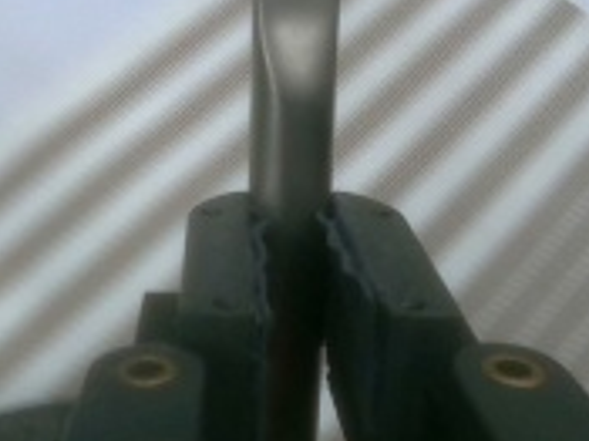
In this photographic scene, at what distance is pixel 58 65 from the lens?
0.258 m

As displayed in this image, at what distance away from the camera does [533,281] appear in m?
0.248

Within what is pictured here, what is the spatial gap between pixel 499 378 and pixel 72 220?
192mm

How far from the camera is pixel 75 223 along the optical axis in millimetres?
235

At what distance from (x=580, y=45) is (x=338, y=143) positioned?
0.346 ft

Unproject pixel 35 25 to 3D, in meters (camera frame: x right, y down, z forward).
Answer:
(-0.097, -0.073, 0.264)

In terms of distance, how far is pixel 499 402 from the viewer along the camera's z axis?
6.4cm

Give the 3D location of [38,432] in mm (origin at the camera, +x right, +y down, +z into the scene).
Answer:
(-69, 57, 192)

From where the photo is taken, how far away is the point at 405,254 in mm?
82

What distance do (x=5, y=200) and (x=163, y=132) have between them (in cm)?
5.8

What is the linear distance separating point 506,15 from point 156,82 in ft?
0.454

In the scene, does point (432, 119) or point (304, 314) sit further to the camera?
point (432, 119)

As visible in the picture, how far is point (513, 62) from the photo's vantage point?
0.282m

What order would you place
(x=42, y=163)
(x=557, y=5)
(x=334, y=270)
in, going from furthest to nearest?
1. (x=557, y=5)
2. (x=42, y=163)
3. (x=334, y=270)

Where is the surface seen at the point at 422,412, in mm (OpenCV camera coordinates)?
(12, 19, 74)

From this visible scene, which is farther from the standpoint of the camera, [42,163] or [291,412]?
[42,163]

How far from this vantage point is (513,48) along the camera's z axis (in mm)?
284

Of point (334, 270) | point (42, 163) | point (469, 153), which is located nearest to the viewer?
point (334, 270)

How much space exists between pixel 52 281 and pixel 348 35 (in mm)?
142

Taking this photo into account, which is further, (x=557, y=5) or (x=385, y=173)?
(x=557, y=5)

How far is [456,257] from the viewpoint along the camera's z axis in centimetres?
24.8

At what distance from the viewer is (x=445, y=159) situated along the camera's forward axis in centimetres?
26.2

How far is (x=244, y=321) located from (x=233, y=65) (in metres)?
0.210
